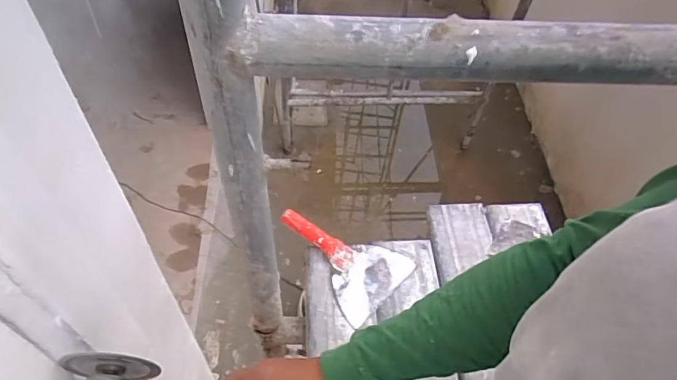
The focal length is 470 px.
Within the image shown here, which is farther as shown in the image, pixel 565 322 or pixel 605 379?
pixel 565 322

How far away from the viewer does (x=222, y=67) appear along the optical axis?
32.1cm

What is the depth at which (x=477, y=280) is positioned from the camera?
44.2 cm

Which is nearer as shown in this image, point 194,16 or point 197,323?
point 194,16

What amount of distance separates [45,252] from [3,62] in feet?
0.984

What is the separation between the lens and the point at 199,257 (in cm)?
254.0

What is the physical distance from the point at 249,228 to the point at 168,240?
2351 millimetres

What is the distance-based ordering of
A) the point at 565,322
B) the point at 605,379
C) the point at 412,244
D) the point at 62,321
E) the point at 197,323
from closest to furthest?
the point at 605,379, the point at 565,322, the point at 62,321, the point at 412,244, the point at 197,323

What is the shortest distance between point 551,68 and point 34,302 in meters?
0.495

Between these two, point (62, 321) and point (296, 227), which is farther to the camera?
point (296, 227)

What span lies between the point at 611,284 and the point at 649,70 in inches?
7.94

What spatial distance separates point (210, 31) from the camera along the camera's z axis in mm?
299

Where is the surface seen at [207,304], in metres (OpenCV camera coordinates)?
(-0.679, 0.593, 2.440)

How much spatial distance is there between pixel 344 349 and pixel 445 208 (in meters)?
0.404

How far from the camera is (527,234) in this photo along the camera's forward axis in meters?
0.790

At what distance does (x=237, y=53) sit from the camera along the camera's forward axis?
0.313 meters

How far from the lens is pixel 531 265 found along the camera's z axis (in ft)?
1.345

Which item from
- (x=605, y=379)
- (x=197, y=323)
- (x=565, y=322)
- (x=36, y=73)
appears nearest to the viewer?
(x=605, y=379)

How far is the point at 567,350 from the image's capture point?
23.0 centimetres

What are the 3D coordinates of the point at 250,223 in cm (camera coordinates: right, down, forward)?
(-8.7, 3.3, 46.6)

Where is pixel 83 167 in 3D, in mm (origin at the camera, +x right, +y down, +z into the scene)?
(-397, -35, 734)

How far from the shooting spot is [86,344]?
1.796 feet

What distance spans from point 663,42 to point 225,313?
96.19 inches
